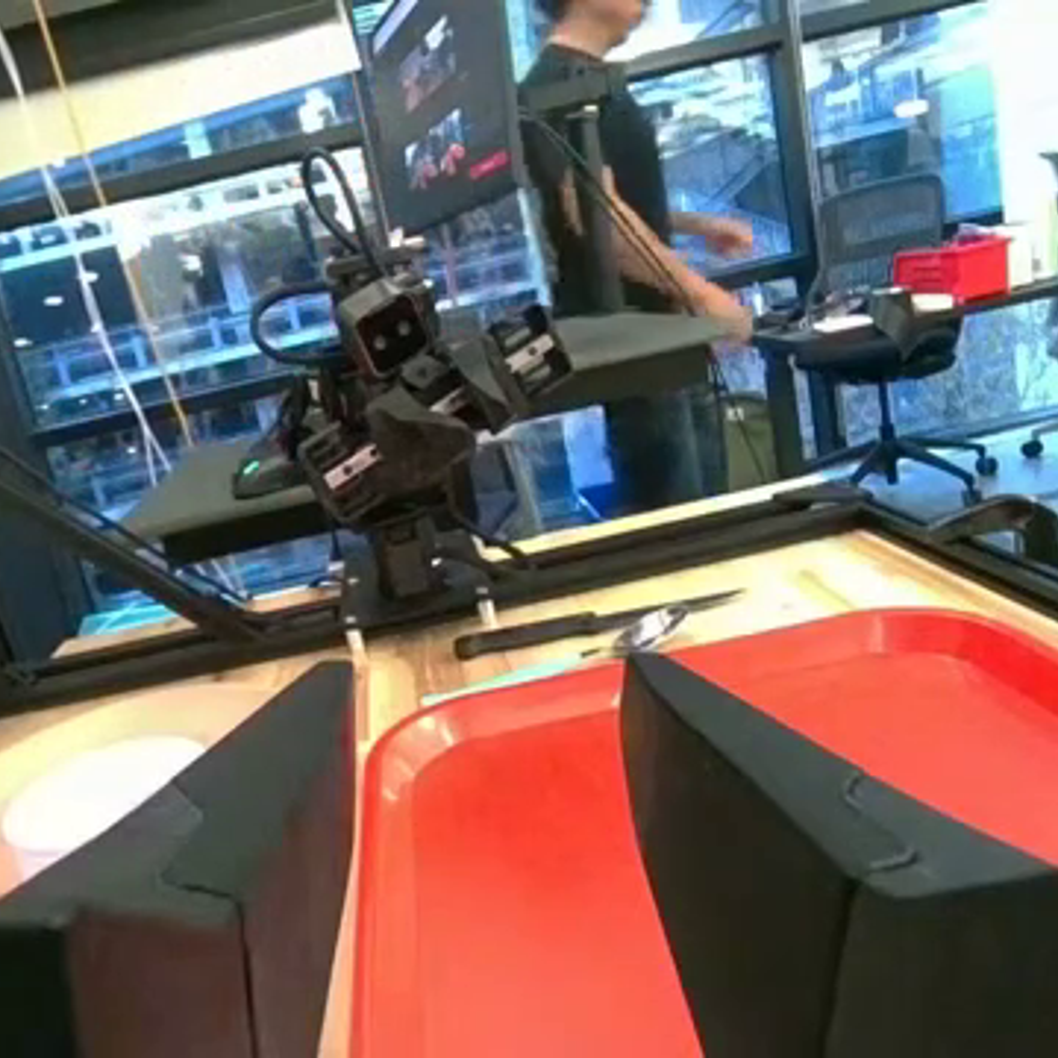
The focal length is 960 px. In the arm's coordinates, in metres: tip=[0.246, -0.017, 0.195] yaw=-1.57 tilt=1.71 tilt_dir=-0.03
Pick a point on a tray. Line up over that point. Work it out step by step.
Tray: pixel (509, 936)
Spot straight below the gripper: below the image
Error right in the image ≈ -0.011 m
Error up in the image ≈ 0.246 m
Image right, in the arm's axes = (cos(yaw), sin(yaw)) = (cos(-1.57), sin(-1.57)) = (0.001, -1.000)
Image up, in the arm's axes = (-sin(yaw), cos(yaw)) = (1.000, 0.001)
Move = error right × image right + error up × image up = -0.011 × (0.001, -1.000) + 0.246 × (1.000, 0.001) = (0.246, 0.011) m
Goal = tip + move = (0.246, -0.017) + (0.246, 0.011) = (0.492, -0.006) m
Length of the move = √(0.246² + 0.011²) = 0.246 m
Lined up before the move (within 0.02 m)? 0.246 ≥ 0.02, so no
